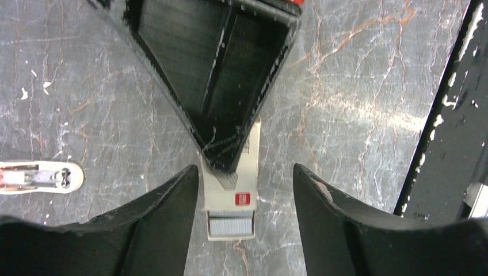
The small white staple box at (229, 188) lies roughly 1.6 centimetres from the fingertips.
